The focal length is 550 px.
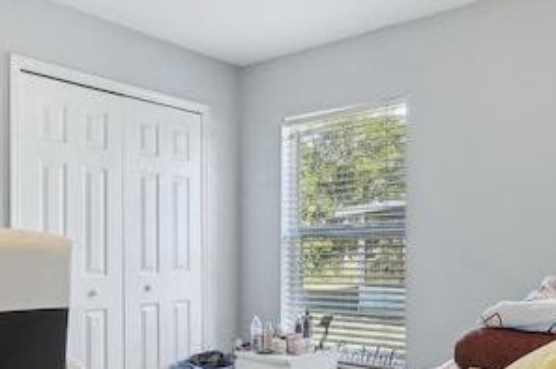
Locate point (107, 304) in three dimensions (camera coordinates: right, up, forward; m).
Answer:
(-1.00, -0.72, 3.23)

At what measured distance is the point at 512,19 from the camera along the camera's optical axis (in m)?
2.98

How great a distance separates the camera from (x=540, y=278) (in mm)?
2689

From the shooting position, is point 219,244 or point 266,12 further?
point 219,244

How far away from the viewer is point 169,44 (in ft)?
12.5

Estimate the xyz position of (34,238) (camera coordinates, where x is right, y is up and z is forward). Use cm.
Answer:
(-83, -20, 191)

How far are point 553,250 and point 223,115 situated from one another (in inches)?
96.3

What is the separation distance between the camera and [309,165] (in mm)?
3841

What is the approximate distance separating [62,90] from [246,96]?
141 cm

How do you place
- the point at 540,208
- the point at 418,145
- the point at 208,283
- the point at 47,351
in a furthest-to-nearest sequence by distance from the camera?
the point at 208,283 → the point at 418,145 → the point at 540,208 → the point at 47,351

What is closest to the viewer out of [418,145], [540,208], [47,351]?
[47,351]

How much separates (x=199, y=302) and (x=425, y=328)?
5.13 feet

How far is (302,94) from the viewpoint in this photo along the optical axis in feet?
12.7

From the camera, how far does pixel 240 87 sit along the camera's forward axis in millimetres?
4281

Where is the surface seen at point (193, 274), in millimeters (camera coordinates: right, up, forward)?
(-572, -631, 3744)

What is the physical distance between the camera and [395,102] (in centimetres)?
340

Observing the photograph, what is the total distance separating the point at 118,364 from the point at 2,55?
181 centimetres

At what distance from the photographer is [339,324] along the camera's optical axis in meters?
3.54

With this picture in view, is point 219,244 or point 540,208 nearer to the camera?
point 540,208

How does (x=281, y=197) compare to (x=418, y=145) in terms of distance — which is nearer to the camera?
(x=418, y=145)

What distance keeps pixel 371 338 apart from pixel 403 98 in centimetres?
150

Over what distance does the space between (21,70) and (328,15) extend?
67.3 inches

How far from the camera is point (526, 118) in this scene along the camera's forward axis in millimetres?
2863
